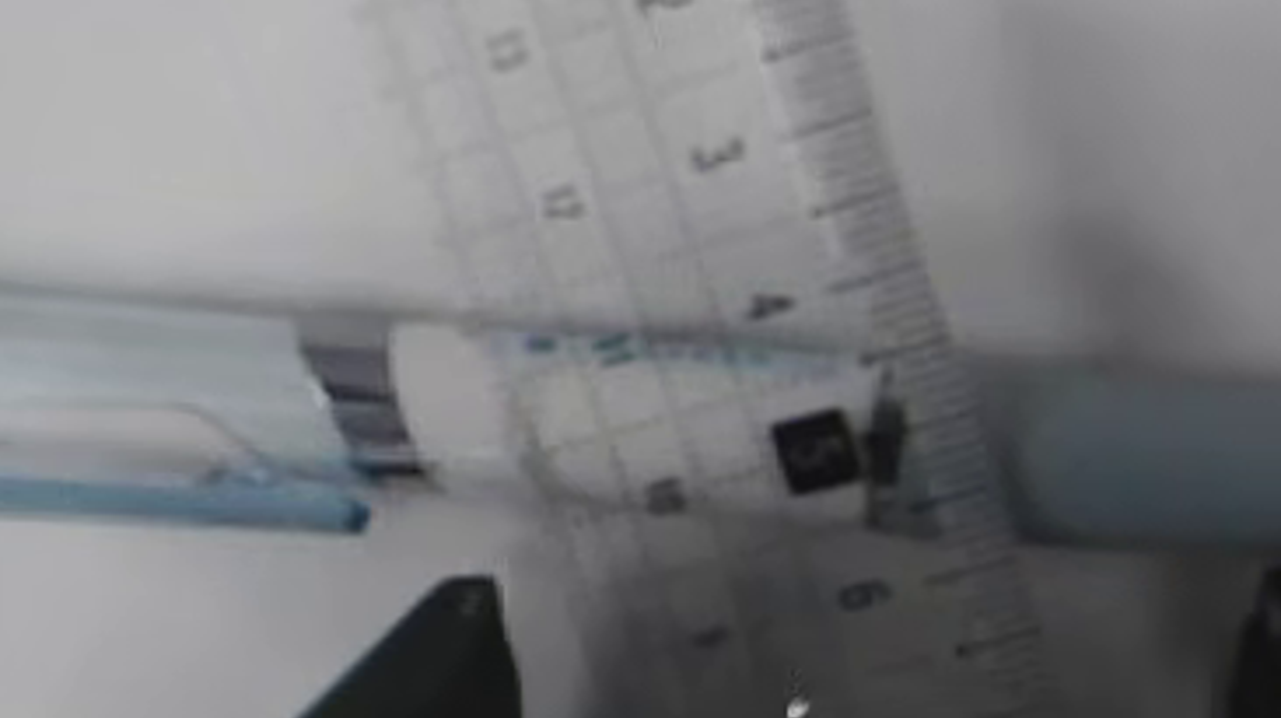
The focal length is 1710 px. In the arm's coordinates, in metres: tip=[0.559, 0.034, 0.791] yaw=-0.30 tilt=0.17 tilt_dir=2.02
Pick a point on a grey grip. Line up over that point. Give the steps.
Grey grip: at (1226, 471)
Spot straight below the gripper: (865, 629)
Offset right in the picture ≈ 0.023 m
Offset up in the picture ≈ 0.016 m
Picture right, in the arm's axes = (cos(yaw), sin(yaw)) = (cos(-0.30), sin(-0.30)) = (0.955, -0.296)
Picture up, in the arm's axes = (-sin(yaw), cos(yaw)) = (0.296, 0.955)
Move = offset right × picture right + offset up × picture up = 0.023 × (0.955, -0.296) + 0.016 × (0.296, 0.955) = (0.027, 0.008) m
Goal = tip + move = (0.559, 0.034) + (0.027, 0.008) = (0.586, 0.042) m
Length of the move = √(0.027² + 0.008²) = 0.028 m
Lined up to begin with (within 0.02 m)? 0.028 ≥ 0.02, so no
